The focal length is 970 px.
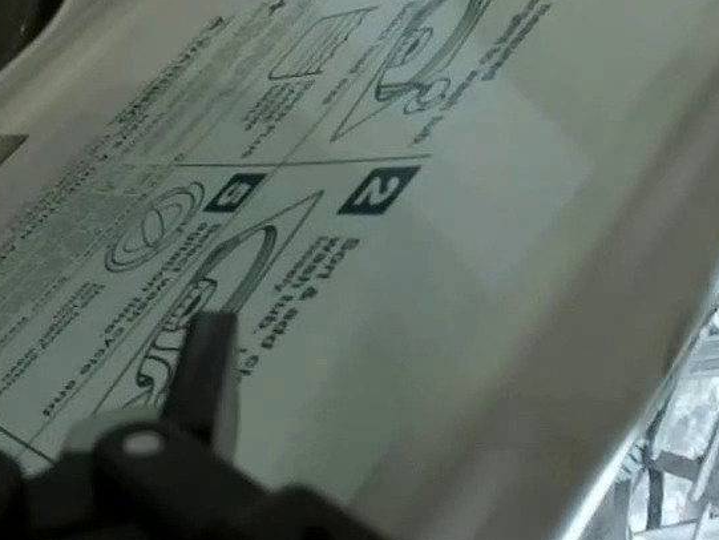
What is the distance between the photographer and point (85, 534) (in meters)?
0.11

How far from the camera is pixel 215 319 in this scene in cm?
14.9

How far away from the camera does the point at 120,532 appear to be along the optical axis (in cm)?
11.2

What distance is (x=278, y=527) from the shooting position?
0.09 meters

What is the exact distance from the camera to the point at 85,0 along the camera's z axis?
1.811ft

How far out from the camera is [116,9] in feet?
1.79

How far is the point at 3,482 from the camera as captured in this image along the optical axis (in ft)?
0.34

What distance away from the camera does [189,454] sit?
0.370 ft
